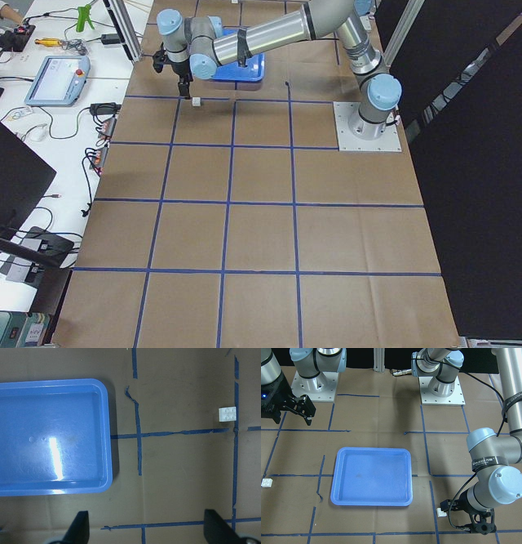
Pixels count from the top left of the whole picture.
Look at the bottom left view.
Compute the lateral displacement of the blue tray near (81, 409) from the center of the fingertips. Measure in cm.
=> Left by 13.3 cm
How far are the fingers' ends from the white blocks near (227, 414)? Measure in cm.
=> 36.9 cm
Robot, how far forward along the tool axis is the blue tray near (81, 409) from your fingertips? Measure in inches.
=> 12.1 in
